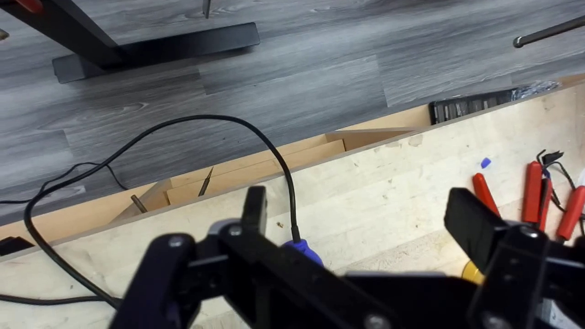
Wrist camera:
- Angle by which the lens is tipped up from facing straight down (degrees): 14°
